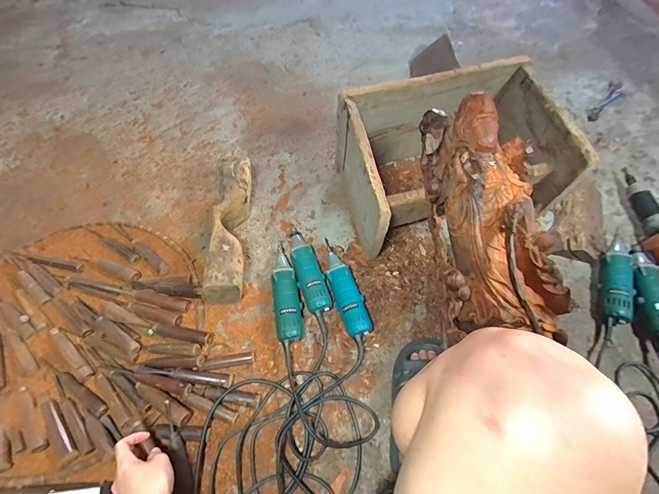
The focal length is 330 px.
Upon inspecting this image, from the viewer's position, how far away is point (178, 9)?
122.0cm

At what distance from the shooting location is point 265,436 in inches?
23.32

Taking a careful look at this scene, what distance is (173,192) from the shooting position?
849 millimetres

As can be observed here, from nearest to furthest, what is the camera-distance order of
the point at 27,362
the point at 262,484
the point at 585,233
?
the point at 262,484, the point at 27,362, the point at 585,233

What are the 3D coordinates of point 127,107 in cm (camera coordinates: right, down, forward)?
(-62.2, -42.9, 100.2)

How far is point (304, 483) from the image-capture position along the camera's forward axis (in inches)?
22.00

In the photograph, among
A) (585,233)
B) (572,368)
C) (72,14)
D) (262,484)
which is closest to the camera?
(572,368)

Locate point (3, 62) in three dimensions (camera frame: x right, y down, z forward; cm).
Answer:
(-107.5, -61.0, 107.3)

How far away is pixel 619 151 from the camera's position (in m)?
0.886

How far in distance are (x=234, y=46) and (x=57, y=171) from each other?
690 mm

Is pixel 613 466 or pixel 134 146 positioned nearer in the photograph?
pixel 613 466

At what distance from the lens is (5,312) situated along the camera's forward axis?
676 mm

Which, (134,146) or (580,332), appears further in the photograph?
(134,146)

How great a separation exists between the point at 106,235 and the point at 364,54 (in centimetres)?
98.0

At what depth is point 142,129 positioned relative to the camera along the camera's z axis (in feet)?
3.146

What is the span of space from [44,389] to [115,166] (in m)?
0.566

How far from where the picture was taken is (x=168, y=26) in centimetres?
117.7

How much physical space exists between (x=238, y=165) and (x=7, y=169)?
68.3 centimetres

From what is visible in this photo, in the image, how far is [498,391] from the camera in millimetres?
201

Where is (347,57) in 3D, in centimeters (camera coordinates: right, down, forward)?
(6.3, -65.5, 112.6)

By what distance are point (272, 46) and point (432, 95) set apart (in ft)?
2.305

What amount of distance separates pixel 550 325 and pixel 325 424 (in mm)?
413

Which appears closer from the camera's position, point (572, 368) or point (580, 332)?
point (572, 368)
